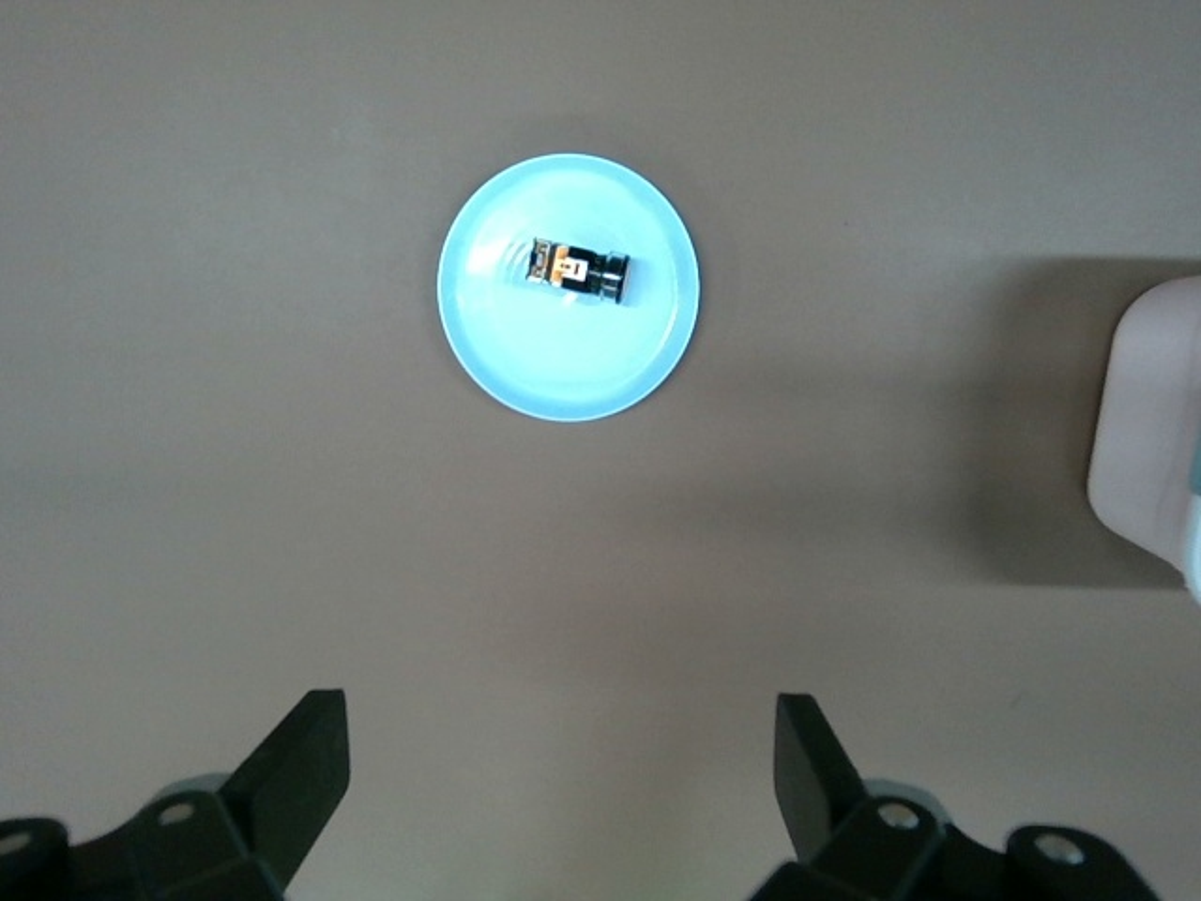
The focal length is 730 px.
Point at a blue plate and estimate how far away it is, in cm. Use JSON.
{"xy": [560, 355], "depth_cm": 53.8}
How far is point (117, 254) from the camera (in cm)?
52.3
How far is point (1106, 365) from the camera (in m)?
0.549
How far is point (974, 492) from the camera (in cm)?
57.1
